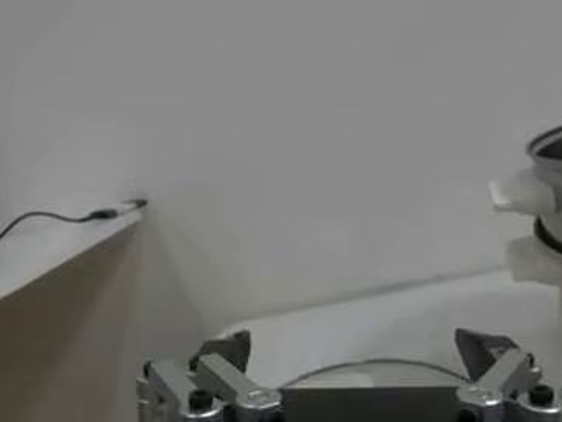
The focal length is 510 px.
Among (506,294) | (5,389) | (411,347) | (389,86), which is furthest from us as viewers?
(5,389)

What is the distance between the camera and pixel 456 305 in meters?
0.66

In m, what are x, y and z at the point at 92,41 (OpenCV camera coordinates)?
(-0.264, -0.239, 0.752)

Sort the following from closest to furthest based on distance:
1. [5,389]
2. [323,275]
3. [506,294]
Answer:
[506,294] < [323,275] < [5,389]

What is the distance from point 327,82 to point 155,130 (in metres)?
0.26

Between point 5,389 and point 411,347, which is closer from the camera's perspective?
point 411,347

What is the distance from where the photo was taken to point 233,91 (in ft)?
2.42

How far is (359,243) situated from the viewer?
2.497ft

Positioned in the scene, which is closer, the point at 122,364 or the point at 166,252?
the point at 166,252

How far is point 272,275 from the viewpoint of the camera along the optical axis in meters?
0.80

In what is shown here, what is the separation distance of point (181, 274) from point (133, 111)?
254 mm

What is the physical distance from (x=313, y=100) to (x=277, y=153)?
92 millimetres

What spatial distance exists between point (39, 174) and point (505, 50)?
699 millimetres

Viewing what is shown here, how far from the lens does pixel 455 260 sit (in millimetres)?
745

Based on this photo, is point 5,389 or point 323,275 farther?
point 5,389

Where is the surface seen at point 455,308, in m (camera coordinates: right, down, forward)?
(0.229, 0.128, 0.654)

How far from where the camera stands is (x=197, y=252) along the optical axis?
80.4cm

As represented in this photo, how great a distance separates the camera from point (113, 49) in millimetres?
751

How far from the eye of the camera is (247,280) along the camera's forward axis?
803 millimetres

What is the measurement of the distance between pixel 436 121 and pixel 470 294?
24.4 centimetres

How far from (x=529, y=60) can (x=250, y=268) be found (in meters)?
0.50

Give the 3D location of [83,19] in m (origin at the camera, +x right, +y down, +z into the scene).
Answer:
(-0.275, -0.268, 0.747)

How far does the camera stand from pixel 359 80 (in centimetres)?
70.4
